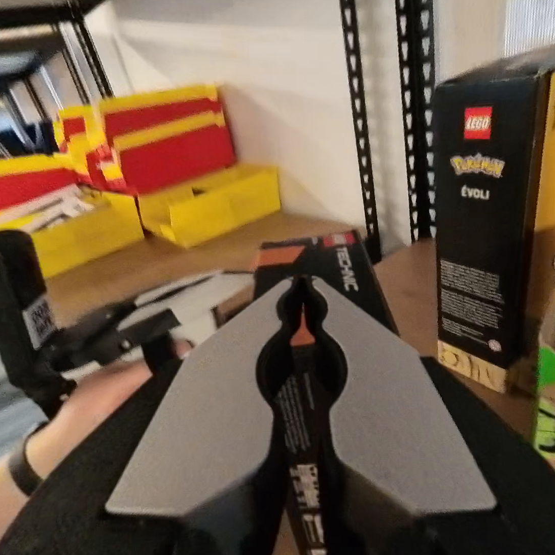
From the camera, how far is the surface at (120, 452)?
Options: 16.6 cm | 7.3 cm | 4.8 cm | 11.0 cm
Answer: 7.3 cm
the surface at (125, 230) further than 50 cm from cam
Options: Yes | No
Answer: Yes
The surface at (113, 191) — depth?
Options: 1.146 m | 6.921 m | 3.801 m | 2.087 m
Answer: 1.146 m
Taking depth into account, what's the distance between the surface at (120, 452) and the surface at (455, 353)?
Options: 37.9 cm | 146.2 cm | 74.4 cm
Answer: 37.9 cm
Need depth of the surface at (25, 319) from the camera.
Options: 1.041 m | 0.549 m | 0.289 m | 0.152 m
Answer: 0.289 m
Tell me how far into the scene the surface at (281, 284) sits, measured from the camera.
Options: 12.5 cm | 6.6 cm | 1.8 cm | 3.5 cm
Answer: 12.5 cm
